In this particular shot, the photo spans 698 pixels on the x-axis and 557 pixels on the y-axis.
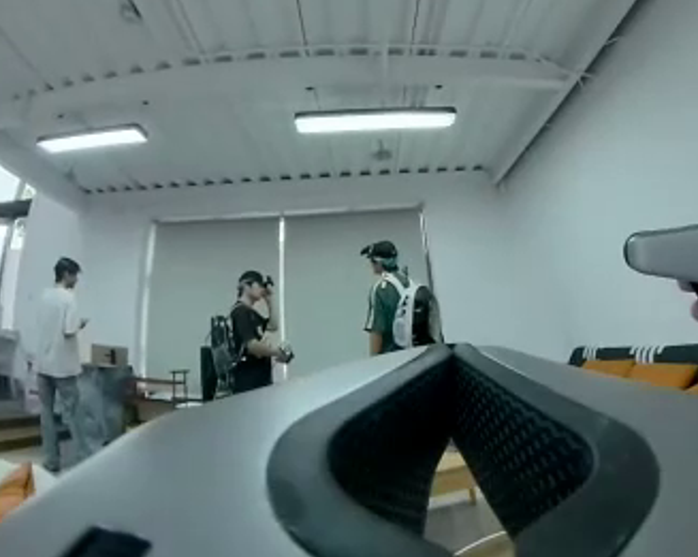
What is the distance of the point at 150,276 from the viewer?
3.884 metres

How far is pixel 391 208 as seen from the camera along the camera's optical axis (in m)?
3.739

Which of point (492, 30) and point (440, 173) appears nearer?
point (492, 30)

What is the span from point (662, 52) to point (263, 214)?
4070mm

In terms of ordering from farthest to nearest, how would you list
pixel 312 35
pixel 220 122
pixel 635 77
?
1. pixel 220 122
2. pixel 312 35
3. pixel 635 77

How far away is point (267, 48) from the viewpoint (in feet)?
6.230

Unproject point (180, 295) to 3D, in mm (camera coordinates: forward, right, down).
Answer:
(3878, -1961, 258)

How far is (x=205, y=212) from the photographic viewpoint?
3.930 metres

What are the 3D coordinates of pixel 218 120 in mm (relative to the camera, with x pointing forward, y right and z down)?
(2861, -1304, -1404)

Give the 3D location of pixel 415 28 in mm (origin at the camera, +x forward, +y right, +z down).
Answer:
(1684, 354, -1630)

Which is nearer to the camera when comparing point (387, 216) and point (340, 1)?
point (340, 1)

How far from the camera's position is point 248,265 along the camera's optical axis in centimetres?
390.3

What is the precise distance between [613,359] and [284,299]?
3264mm

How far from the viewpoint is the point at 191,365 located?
375.2 cm

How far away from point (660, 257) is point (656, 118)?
6.731 feet

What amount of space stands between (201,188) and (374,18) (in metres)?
3.095

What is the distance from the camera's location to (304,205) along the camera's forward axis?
3849 millimetres

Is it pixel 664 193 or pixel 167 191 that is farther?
pixel 167 191

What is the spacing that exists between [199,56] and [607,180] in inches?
122.92

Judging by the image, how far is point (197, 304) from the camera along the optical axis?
3.873 meters

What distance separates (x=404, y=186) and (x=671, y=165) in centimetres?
281.8

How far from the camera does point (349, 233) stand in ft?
12.599

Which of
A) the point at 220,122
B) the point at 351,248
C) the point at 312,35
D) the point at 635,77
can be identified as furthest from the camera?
the point at 351,248
